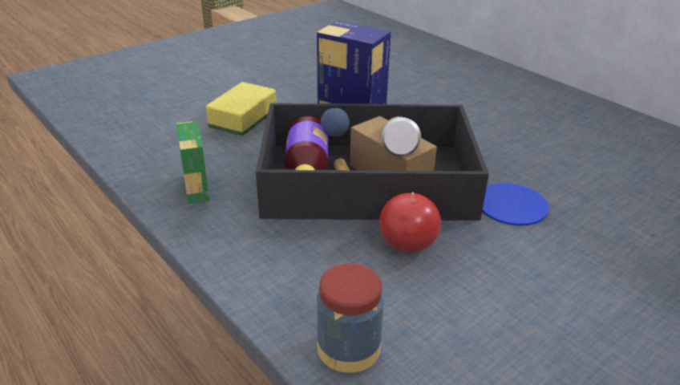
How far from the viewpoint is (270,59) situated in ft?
4.200

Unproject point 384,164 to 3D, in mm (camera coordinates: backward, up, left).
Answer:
(-859, 39, -63)

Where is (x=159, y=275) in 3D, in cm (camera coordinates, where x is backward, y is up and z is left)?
(-177.6, -24.3, 52.8)

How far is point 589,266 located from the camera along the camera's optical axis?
0.746 meters

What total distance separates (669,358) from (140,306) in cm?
137.9

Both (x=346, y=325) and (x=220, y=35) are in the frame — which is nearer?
(x=346, y=325)

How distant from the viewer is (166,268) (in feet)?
5.914

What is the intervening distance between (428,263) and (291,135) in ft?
0.958

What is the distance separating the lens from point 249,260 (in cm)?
74.8

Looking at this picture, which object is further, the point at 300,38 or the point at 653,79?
the point at 300,38

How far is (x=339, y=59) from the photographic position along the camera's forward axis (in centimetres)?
94.8

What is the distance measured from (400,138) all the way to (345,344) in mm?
330

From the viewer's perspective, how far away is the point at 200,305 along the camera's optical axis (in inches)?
66.09

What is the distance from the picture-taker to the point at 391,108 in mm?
940

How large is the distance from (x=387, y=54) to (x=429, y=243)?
36.4 cm

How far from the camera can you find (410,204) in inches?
28.79

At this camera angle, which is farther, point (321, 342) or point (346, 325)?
point (321, 342)
